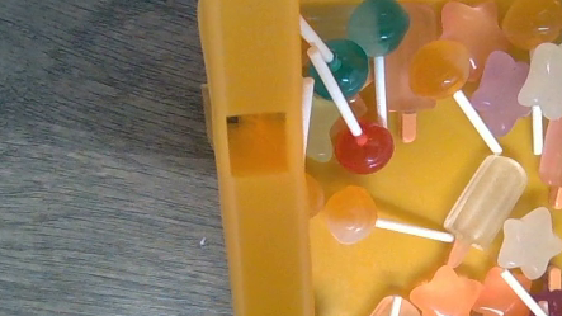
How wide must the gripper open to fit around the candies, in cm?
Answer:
around 1.5 centimeters
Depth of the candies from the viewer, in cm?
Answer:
around 13.9 centimeters
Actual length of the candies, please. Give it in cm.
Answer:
around 3.4 centimeters
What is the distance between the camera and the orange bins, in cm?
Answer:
around 6.1 centimeters
